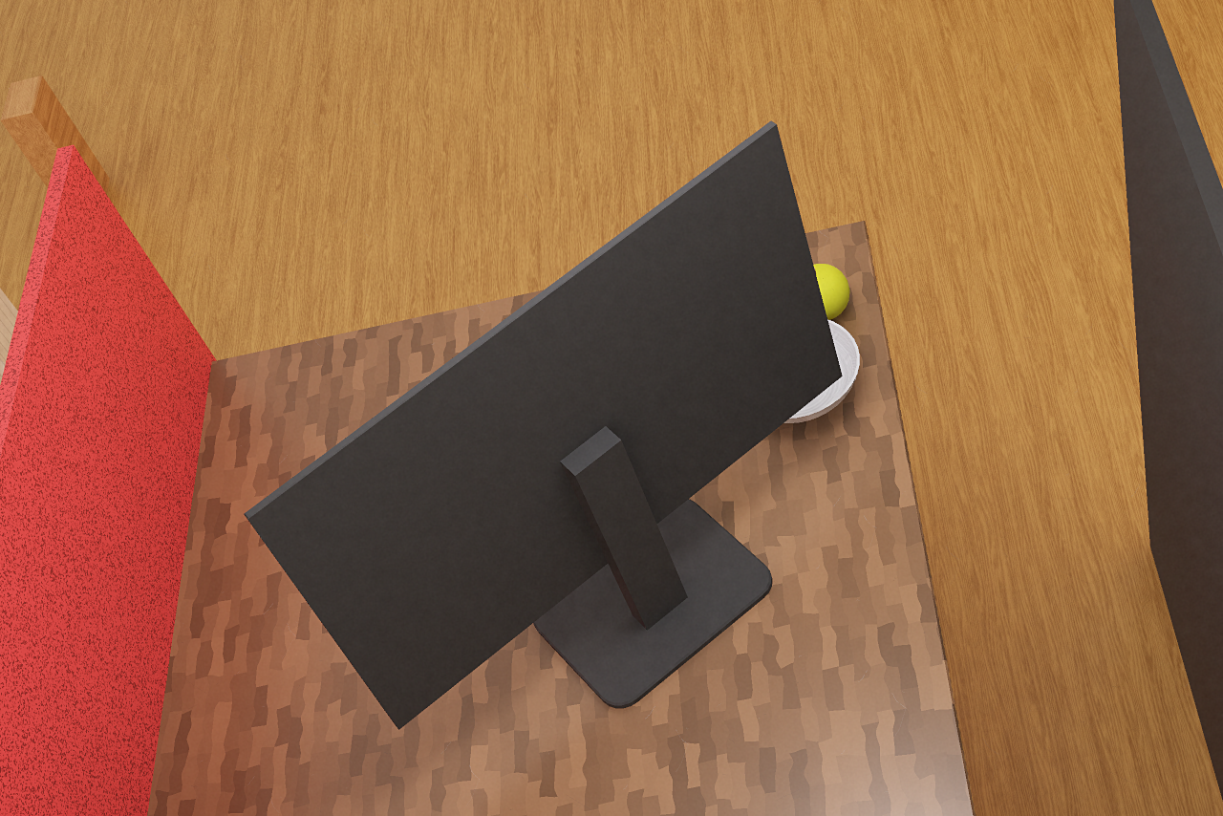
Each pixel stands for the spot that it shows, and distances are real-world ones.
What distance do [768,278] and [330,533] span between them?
0.485m

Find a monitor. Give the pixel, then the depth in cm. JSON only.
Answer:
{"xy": [573, 458], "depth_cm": 166.8}

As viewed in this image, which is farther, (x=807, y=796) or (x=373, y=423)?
(x=807, y=796)

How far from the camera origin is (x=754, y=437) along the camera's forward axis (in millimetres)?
1834

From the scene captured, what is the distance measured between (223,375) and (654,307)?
32.81 inches

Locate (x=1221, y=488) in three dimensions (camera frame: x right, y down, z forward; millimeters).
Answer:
(633, 84, 1867)

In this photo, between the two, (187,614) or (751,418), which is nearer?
(751,418)

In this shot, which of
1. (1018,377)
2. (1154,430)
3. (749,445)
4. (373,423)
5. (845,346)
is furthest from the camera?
(1018,377)

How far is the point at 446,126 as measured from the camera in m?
3.778

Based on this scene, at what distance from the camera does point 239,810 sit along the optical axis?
1.860m

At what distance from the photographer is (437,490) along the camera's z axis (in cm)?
159.3

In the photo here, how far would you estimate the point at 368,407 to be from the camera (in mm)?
2174

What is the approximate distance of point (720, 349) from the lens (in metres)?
1.727

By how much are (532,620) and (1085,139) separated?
1.899 meters

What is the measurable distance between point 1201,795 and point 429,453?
54.87 inches

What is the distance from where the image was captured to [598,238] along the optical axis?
3444 millimetres

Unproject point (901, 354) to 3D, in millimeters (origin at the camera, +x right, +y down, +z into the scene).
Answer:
(494, -90, 3068)

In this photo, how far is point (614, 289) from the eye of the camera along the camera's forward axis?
1.593 metres
